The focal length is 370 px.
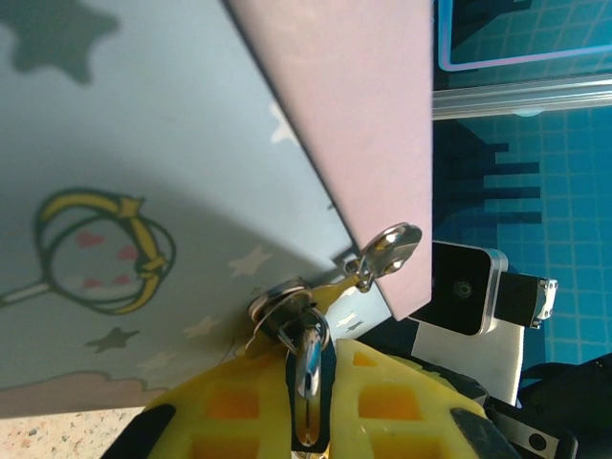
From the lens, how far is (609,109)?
1.964 ft

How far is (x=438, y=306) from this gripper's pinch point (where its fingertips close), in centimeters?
11.0

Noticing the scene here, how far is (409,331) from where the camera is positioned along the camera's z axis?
19.3 centimetres

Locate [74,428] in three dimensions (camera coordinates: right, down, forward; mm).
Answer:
(-92, 79, 146)

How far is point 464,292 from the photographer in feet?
0.574

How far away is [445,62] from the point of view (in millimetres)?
595

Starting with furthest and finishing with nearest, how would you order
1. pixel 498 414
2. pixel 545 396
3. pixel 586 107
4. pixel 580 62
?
pixel 586 107, pixel 580 62, pixel 545 396, pixel 498 414

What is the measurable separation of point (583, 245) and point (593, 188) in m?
0.093

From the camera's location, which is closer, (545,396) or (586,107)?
(545,396)

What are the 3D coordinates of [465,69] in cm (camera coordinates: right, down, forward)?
(26.1, -26.2, 60.5)

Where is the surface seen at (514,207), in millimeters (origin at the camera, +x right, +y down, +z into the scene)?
(348, -37, 616)

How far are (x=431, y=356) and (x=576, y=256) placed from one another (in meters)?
0.527

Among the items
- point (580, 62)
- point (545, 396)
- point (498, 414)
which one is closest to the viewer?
point (498, 414)

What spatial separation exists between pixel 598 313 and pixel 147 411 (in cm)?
67.6

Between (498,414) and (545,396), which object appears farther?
(545,396)

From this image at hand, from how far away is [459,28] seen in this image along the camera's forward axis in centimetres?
52.3

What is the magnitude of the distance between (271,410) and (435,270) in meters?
0.142

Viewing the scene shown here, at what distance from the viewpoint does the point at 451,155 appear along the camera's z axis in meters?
0.668

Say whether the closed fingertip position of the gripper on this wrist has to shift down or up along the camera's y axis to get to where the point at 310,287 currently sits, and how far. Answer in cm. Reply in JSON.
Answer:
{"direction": "up", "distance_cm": 2.2}

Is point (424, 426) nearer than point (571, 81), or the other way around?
point (424, 426)

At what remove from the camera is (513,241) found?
0.607 metres

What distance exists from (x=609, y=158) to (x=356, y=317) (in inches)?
26.77

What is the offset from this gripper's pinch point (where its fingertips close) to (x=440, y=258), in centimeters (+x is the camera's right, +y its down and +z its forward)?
(6.5, -2.0, 9.1)

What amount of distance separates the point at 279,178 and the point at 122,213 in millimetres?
20

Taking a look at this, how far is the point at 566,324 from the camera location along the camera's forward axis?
557mm

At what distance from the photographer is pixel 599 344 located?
53.8 cm

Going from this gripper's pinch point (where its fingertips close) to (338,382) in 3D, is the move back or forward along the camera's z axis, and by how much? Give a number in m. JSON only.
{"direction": "back", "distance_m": 0.022}
